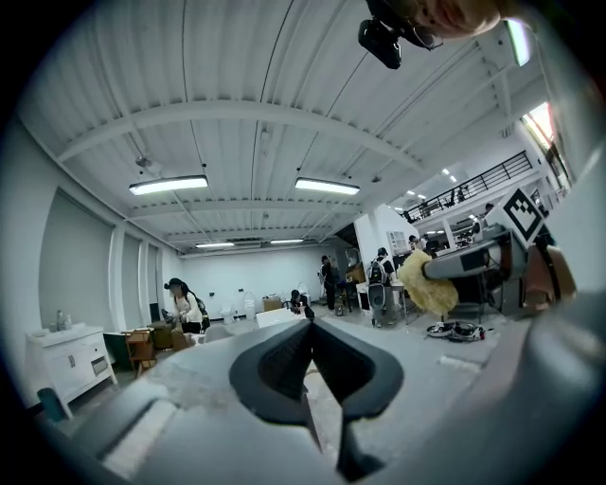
The distance from the camera to pixel <338, 230> is 4.72 metres.
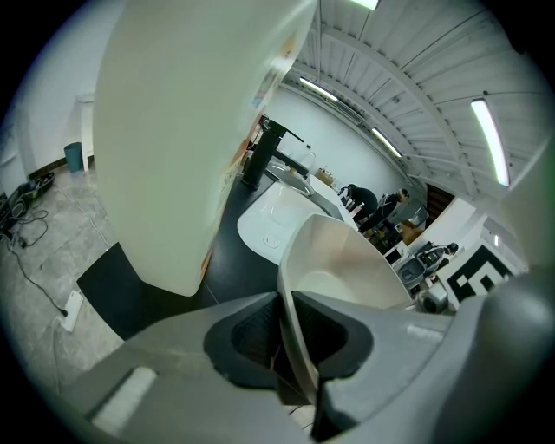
The distance from the camera to pixel <268, 172> is 0.51 metres.
